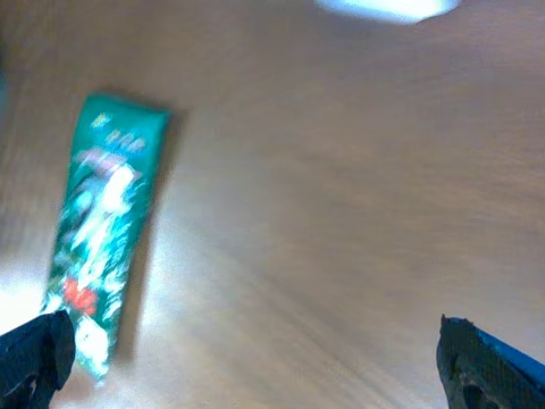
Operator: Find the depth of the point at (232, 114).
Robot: 0.350 meters
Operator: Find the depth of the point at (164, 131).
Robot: 0.379 meters
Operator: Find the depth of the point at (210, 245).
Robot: 0.358 meters
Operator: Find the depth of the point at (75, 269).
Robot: 0.416 meters
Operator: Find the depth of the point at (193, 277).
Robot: 0.366 meters
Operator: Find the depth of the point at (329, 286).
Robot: 0.309 meters
